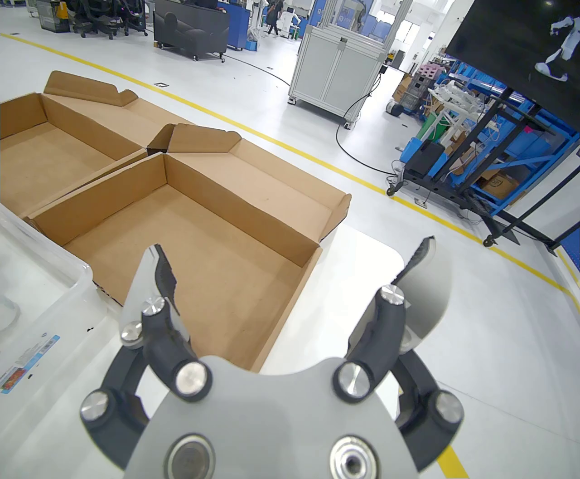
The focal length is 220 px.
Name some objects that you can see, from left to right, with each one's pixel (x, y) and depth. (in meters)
- black office chair: [85, 16], 2.583 m
- black office chair: [131, 13], 2.894 m
- black sofa: [197, 30], 2.747 m
- open cardboard box: [239, 228], 0.399 m
- blue cabinet: [239, 16], 3.557 m
- green plastic bin: [441, 127], 2.212 m
- open cardboard box: [500, 185], 2.058 m

